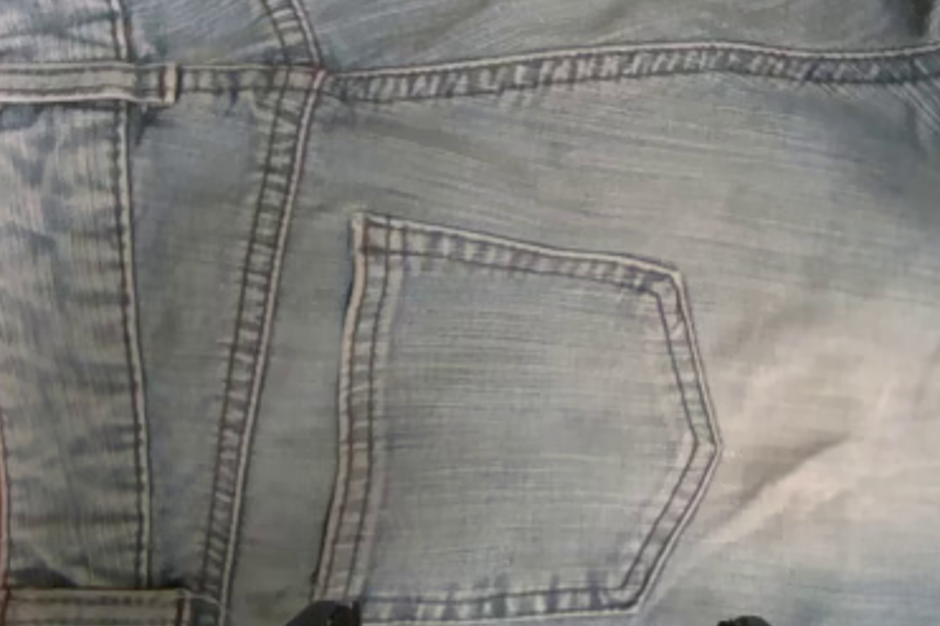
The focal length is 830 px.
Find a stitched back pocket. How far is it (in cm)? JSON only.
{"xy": [530, 439], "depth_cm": 27.9}
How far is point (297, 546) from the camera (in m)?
0.267
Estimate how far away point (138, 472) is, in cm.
25.3
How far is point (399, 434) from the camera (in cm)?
26.9
